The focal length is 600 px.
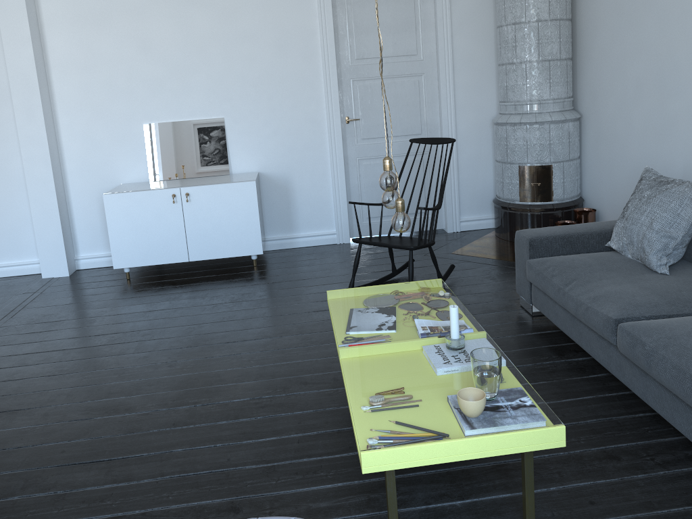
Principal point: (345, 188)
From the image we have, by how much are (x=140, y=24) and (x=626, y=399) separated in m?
4.49

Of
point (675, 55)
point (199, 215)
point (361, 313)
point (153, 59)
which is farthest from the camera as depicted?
point (361, 313)

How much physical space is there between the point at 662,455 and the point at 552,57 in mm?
3354

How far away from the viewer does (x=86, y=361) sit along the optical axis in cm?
338

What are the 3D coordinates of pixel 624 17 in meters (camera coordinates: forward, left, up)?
(4.28, -2.00, 1.23)

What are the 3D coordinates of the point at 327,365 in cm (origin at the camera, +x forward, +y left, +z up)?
(309, 10, -92)

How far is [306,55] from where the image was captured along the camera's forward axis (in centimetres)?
523

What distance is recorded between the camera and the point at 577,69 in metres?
5.03

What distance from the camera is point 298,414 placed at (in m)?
2.65

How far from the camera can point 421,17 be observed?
5.33 meters

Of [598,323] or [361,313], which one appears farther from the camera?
[361,313]

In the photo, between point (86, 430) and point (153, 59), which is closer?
point (86, 430)

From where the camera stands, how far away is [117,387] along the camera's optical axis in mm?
3035

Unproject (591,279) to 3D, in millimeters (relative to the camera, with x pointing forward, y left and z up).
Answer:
(2991, -1235, -457)

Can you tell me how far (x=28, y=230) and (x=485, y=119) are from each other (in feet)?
13.8

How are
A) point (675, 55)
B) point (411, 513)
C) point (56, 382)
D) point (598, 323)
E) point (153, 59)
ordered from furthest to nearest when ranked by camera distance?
point (153, 59), point (675, 55), point (56, 382), point (598, 323), point (411, 513)

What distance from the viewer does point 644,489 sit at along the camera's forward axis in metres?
2.01

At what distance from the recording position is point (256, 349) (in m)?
3.35

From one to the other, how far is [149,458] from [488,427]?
902 centimetres

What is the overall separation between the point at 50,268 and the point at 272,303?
2.27 metres

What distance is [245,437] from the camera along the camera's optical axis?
98.6 inches

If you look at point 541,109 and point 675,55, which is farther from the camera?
point 541,109

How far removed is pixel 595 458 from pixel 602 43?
3.38m
